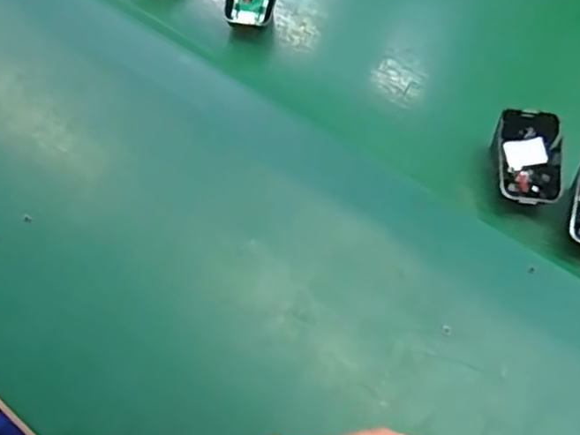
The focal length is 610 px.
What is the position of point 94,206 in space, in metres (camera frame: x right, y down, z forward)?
(-0.142, -0.008, 0.428)

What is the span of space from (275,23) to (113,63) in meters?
0.15

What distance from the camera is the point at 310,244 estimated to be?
0.42 metres

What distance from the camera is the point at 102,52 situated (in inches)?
20.05

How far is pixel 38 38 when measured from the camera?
0.52 metres

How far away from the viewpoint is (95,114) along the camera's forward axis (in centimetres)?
47.2

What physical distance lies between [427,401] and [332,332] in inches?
2.70

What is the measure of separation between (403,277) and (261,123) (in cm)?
16.2

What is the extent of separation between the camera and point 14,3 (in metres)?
0.54

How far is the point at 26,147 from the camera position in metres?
0.45

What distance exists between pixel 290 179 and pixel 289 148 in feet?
0.09

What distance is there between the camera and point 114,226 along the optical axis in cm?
42.3

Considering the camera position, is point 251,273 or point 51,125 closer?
point 251,273

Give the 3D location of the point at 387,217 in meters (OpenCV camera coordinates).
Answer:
(0.067, 0.000, 0.440)

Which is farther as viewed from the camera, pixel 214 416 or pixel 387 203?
pixel 387 203

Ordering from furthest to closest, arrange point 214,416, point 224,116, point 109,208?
point 224,116
point 109,208
point 214,416

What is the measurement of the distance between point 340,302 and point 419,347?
2.19 inches

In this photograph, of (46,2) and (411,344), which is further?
(46,2)

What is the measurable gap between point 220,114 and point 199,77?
4.9cm

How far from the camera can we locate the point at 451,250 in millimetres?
431

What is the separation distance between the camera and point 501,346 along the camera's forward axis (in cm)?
40.2

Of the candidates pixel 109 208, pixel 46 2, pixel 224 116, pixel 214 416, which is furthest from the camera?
pixel 46 2

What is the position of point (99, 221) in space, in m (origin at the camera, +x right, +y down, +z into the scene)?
(-0.137, 0.002, 0.424)
